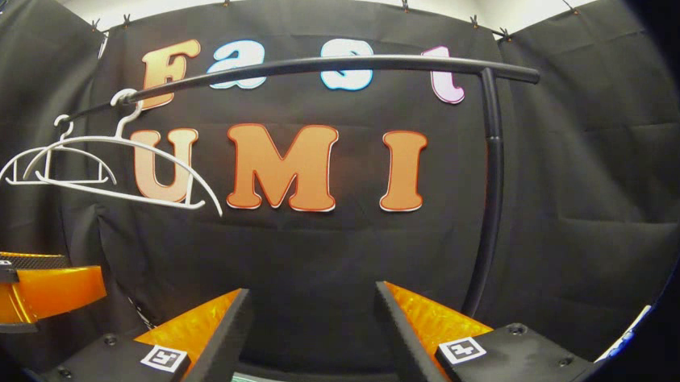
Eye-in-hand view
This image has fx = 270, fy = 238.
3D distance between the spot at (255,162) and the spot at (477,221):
0.86 metres
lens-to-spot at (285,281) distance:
0.86 metres
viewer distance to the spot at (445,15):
0.90 metres
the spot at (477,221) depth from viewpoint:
0.92 metres
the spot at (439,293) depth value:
0.92 metres
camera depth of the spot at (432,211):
0.89 metres
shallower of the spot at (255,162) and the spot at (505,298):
the spot at (255,162)
